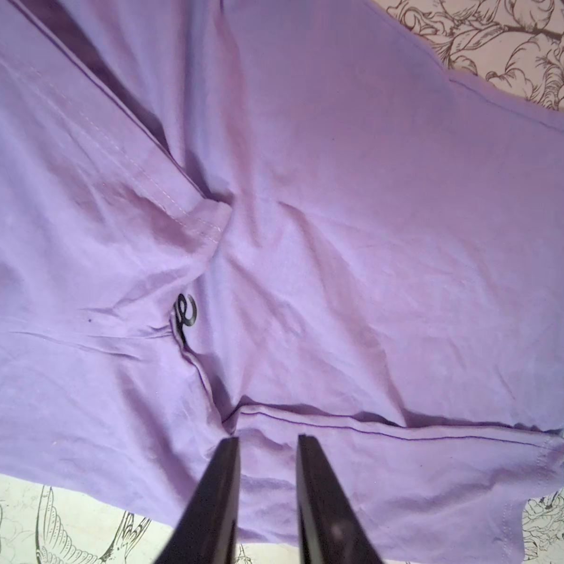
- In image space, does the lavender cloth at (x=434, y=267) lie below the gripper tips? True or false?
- False.
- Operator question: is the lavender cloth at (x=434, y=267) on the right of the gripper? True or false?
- True.
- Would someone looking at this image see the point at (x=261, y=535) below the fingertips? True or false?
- True.
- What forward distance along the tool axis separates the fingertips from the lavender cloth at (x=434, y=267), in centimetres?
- 14.8 cm or so.
